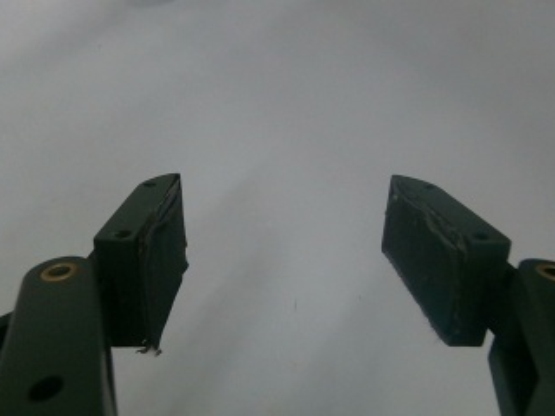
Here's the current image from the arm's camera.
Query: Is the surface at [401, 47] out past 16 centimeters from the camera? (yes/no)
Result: Yes.
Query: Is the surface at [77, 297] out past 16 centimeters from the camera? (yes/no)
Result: No.
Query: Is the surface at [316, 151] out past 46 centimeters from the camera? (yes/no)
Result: No.
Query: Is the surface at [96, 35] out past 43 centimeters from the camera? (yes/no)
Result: No.
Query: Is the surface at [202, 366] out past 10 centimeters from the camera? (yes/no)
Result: Yes.
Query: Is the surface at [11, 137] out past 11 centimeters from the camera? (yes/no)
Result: Yes.
